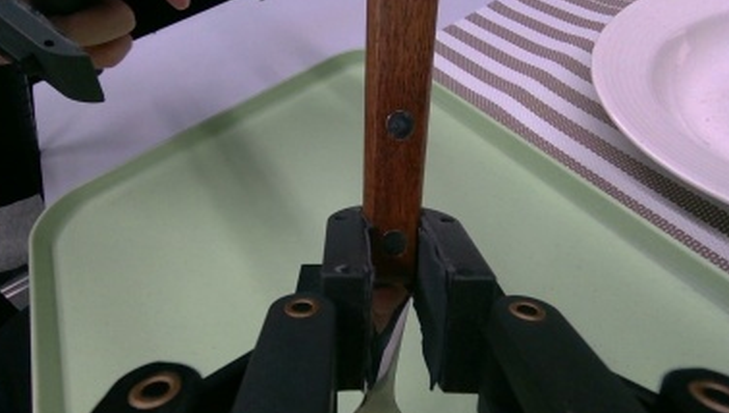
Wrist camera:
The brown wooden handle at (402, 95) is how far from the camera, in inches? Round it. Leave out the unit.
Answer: 3
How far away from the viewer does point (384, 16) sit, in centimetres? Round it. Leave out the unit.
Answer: 7
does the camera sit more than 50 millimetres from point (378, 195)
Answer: yep
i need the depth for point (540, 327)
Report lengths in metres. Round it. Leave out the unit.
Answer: 0.07
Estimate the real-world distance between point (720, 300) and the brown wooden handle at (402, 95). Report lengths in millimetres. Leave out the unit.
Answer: 170
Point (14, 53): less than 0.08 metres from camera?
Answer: nope
